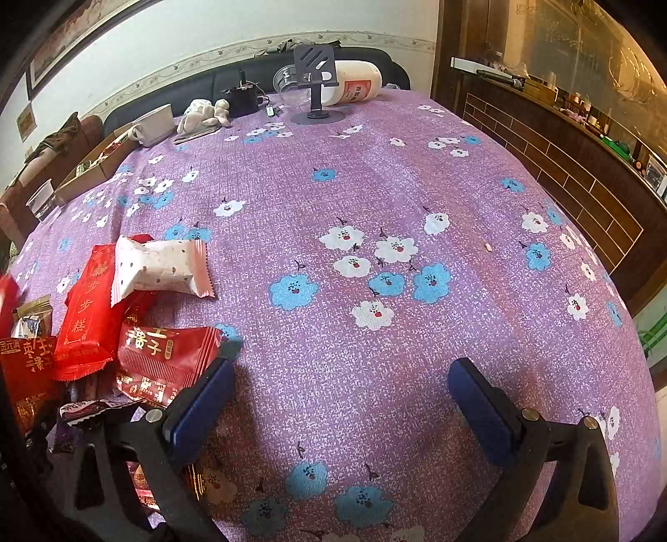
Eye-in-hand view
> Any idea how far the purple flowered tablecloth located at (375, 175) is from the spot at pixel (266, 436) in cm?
20.9 cm
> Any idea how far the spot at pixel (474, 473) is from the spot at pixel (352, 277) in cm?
12.2 cm
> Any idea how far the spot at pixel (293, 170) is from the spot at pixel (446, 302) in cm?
17.9 cm
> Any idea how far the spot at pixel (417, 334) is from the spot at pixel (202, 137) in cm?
40.6 cm
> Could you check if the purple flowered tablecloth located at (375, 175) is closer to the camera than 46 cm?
Yes
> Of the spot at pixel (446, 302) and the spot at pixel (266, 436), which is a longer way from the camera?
The spot at pixel (446, 302)
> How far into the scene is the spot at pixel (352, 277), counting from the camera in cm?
14.6 cm
